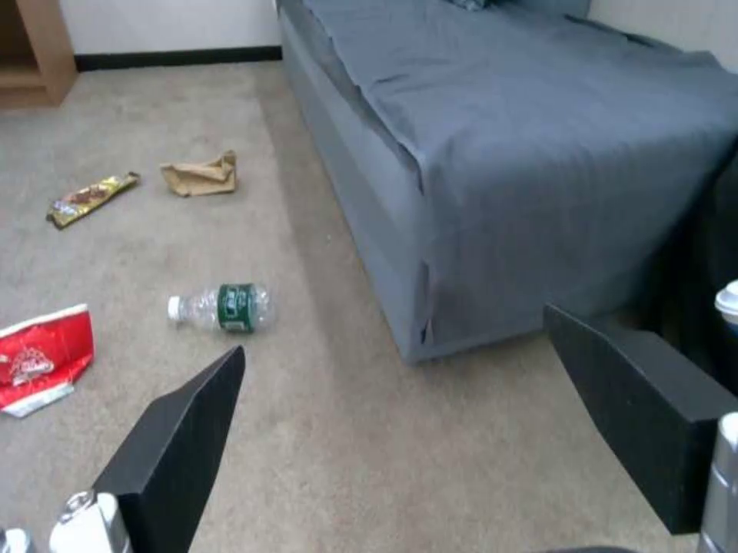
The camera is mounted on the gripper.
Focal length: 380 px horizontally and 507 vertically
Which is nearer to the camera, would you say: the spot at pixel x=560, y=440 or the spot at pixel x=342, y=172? the spot at pixel x=560, y=440
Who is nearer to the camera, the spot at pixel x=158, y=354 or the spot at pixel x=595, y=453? the spot at pixel x=595, y=453
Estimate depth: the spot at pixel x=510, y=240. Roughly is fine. about 476 mm
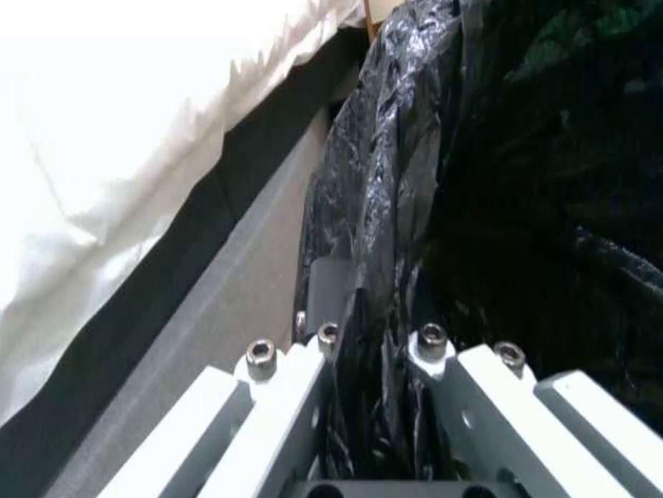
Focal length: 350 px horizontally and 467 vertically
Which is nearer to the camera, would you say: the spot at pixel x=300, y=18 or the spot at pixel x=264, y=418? the spot at pixel x=264, y=418
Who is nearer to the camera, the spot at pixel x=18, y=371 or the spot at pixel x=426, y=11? the spot at pixel x=426, y=11
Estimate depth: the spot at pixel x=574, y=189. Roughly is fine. about 179 mm
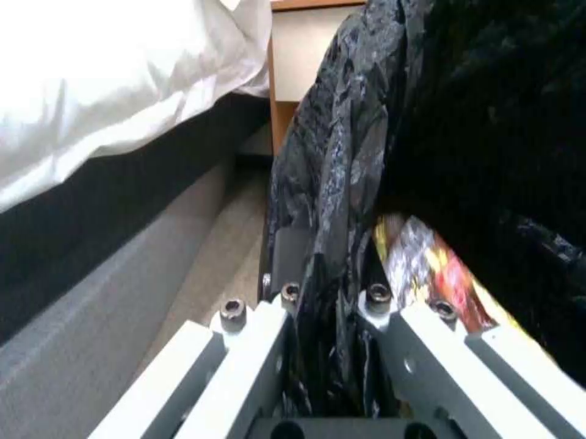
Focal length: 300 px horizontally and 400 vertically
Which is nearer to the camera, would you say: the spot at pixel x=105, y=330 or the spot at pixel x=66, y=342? the spot at pixel x=66, y=342
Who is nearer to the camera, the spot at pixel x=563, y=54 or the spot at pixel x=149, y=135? the spot at pixel x=563, y=54
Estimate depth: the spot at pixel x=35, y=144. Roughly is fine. about 274 mm
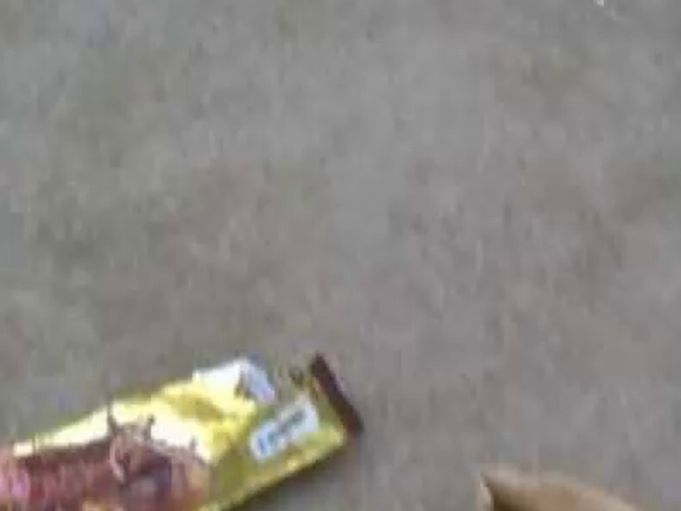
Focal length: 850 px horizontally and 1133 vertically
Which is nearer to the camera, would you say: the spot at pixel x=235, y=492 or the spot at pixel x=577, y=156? the spot at pixel x=235, y=492
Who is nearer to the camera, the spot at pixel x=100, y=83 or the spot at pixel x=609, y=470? the spot at pixel x=609, y=470
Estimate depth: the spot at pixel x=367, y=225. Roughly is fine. about 478 mm
